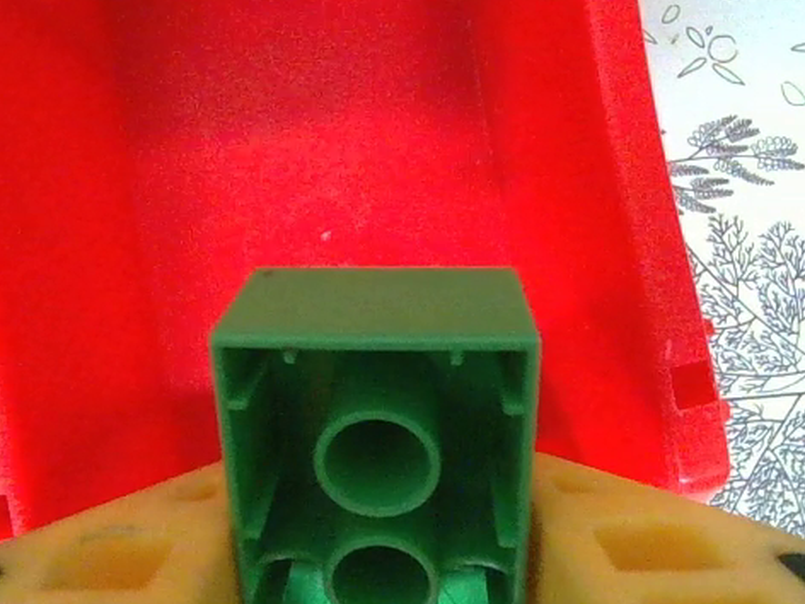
(1) to get to the green brick at pixel (372,388), which way does the gripper go and how far on each axis
Measure in inches.
Solution: 0.1 inches left; 1.1 inches up; 0.5 inches back
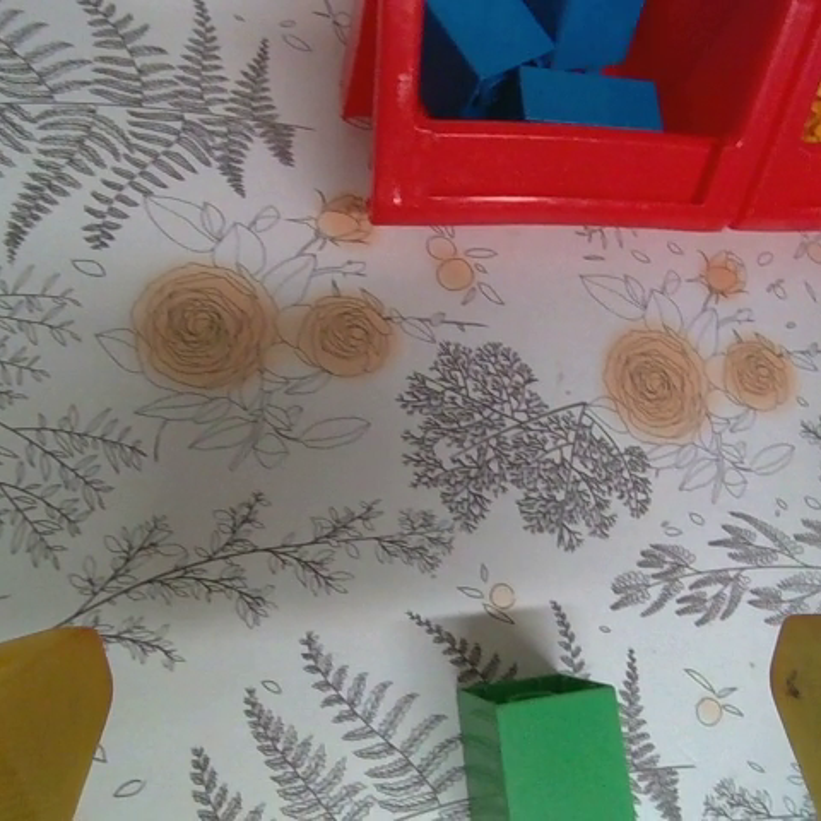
(2) to get to the green brick at pixel (544,753), which way does the gripper go and how far on each axis
Measure in inches.
Solution: 1.0 inches right; 2.7 inches down; 1.4 inches forward
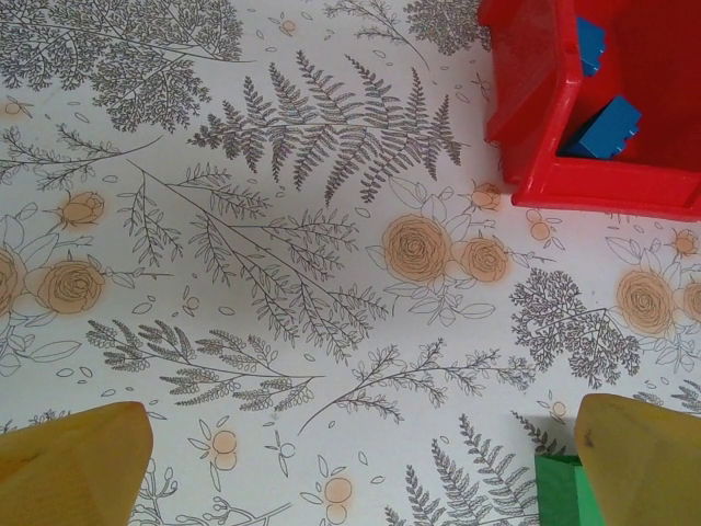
(3) to get to the green brick at pixel (564,494), which way does the gripper go and how far on each axis
Measure in inches.
Solution: 3.8 inches right; 4.4 inches down; 2.4 inches forward
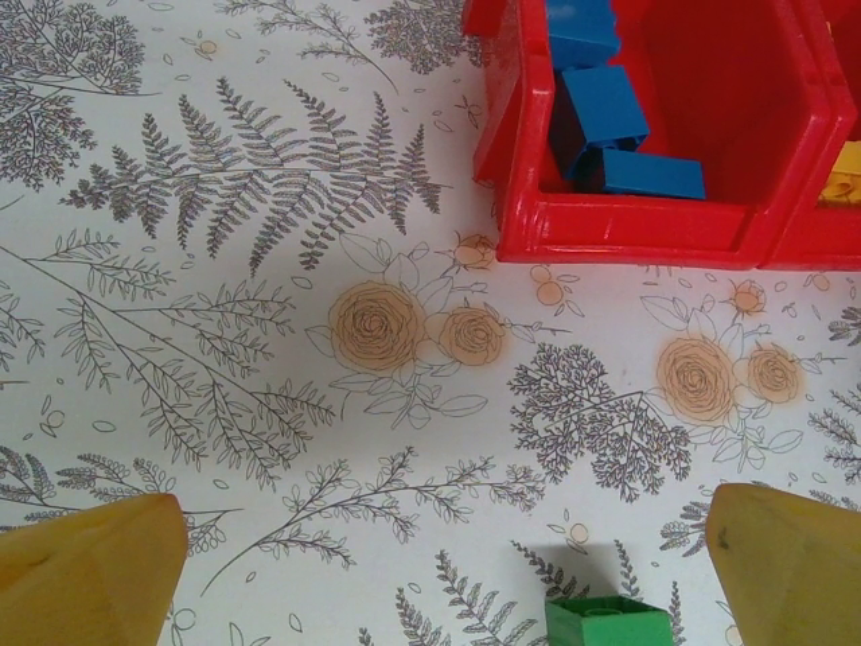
(4) to get to the green brick at pixel (608,623), which way does the gripper go and how far on each axis
Measure in inches.
Solution: 2.1 inches right; 3.5 inches down; 1.6 inches forward
